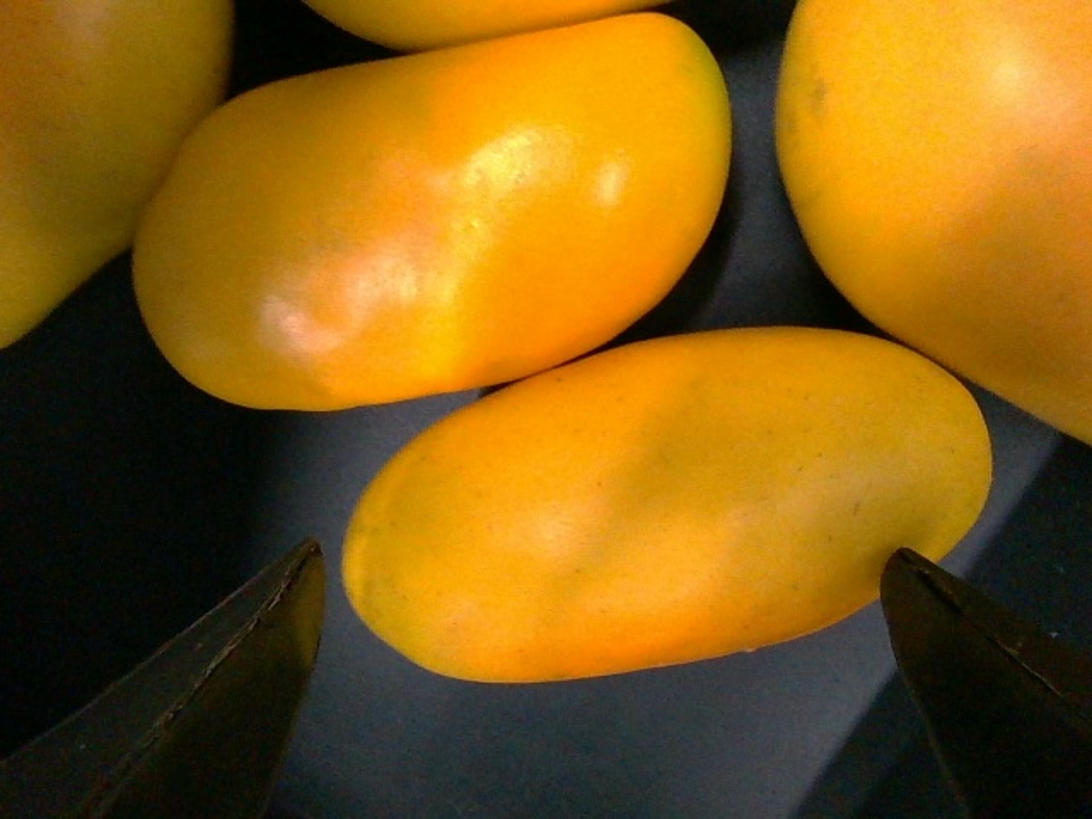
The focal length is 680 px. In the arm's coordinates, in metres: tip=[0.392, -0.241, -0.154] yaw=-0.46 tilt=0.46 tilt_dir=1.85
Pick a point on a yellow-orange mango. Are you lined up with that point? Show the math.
Yellow-orange mango: at (666, 502)
Where the gripper would land: (600, 570)
Error right in the picture ≈ 0.009 m
Error up in the picture ≈ 0.011 m
Picture right, in the arm's axes = (cos(yaw), sin(yaw)) = (cos(-0.46), sin(-0.46)) = (0.896, -0.444)
Picture up, in the arm's axes = (-sin(yaw), cos(yaw)) = (0.444, 0.896)
Move = error right · picture right + error up · picture up = 0.009 · (0.896, -0.444) + 0.011 · (0.444, 0.896) = (0.013, 0.006) m
New position = tip + move = (0.392, -0.241) + (0.013, 0.006) = (0.405, -0.235) m
Distance to move = √(0.013² + 0.006²) = 0.014 m
Lined up (within 0.02 m)? 0.014 < 0.02, so yes
